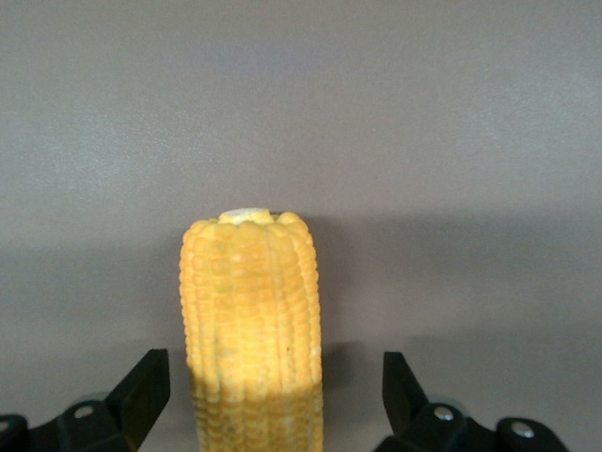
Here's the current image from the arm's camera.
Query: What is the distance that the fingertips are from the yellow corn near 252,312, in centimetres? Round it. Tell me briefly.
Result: The distance separating the yellow corn near 252,312 from the fingertips is 6 centimetres.
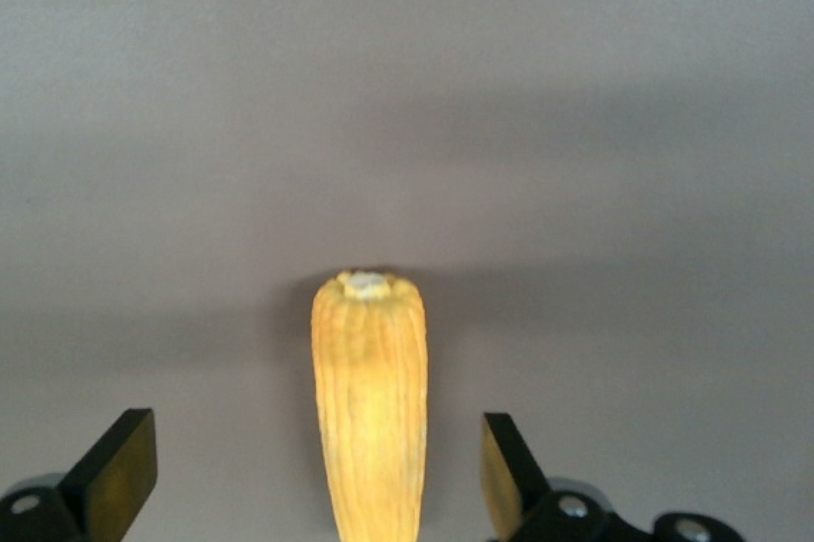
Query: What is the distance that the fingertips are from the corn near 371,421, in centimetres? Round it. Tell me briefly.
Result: The distance separating the corn near 371,421 from the fingertips is 8 centimetres.
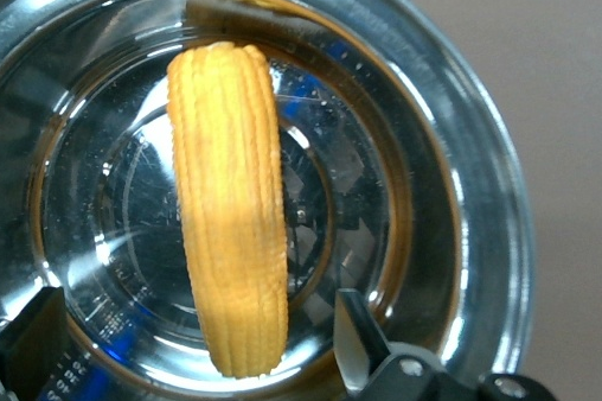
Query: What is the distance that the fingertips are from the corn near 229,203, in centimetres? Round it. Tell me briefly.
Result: The distance separating the corn near 229,203 from the fingertips is 4 centimetres.
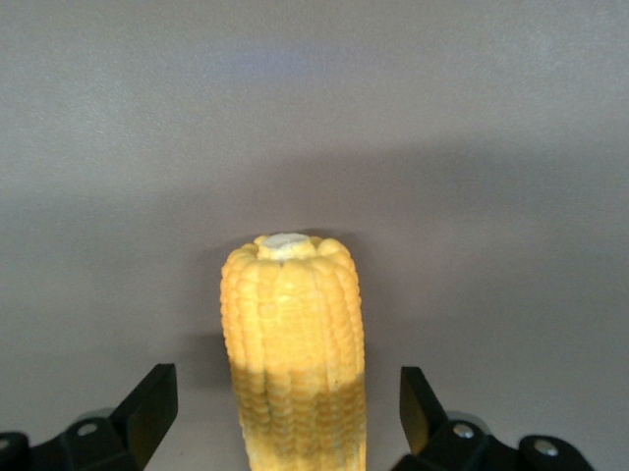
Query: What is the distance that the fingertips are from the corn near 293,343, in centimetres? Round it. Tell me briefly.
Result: The distance separating the corn near 293,343 from the fingertips is 5 centimetres.
